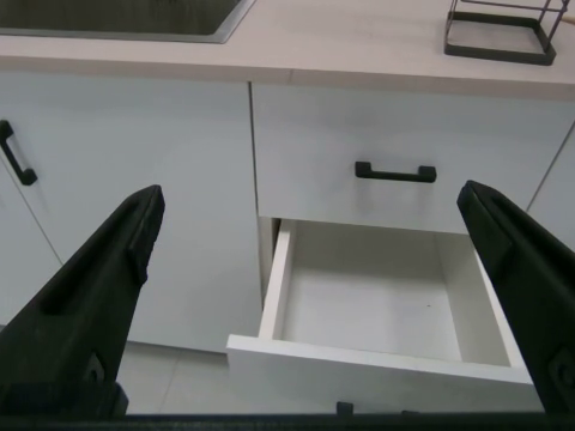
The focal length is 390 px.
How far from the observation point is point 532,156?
0.485 metres

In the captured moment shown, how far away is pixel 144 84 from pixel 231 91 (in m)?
0.107

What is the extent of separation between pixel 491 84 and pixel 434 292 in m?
0.408

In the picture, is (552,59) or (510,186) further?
(510,186)

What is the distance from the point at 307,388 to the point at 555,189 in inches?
16.06

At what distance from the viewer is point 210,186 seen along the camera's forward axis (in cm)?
56.8

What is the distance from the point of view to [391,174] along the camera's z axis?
499 mm

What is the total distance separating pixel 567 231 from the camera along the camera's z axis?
0.555 m

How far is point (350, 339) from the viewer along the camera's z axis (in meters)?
0.639

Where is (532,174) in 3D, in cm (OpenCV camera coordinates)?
(31.3, -5.3, 50.2)

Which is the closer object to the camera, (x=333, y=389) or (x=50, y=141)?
(x=333, y=389)

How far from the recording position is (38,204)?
0.639m

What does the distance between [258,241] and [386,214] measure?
20.5 centimetres

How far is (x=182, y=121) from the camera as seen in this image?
0.503 m

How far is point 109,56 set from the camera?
0.454 metres

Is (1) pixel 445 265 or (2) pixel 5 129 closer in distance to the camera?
(2) pixel 5 129

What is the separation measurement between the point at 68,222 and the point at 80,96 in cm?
25.1

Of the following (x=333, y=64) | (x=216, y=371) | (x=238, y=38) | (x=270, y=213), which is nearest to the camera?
(x=333, y=64)

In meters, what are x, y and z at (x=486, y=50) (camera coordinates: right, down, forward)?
(0.228, -0.188, 0.451)

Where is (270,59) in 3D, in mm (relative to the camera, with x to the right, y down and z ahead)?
(-20, -178, 449)

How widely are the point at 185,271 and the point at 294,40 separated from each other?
0.424 metres

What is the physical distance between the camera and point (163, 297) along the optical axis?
2.504 ft

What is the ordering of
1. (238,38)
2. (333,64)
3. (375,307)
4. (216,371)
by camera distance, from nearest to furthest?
(333,64) → (238,38) → (375,307) → (216,371)
